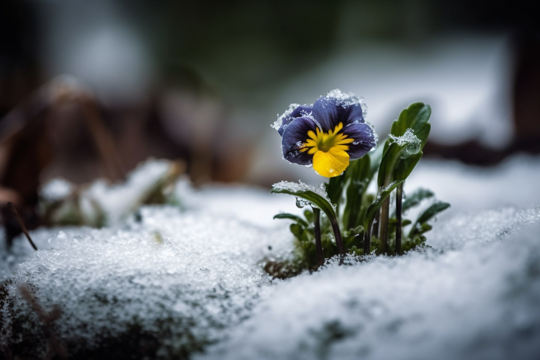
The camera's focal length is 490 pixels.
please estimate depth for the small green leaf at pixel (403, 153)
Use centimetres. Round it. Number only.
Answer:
21
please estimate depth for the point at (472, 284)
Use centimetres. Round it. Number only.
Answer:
16
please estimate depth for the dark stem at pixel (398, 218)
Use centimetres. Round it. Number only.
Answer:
22
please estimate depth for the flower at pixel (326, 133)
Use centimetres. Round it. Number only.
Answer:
21
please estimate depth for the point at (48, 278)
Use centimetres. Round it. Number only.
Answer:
21
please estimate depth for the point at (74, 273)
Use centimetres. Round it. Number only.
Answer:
21
